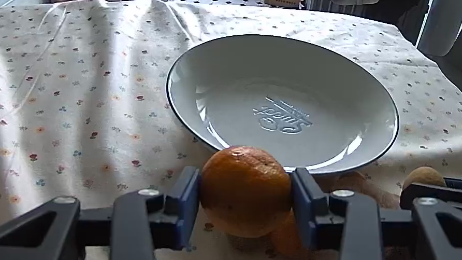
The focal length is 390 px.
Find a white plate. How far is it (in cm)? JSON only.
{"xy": [288, 97], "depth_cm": 38.9}
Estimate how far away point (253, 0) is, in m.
2.611
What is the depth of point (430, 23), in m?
1.325
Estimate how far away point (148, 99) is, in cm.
36.3
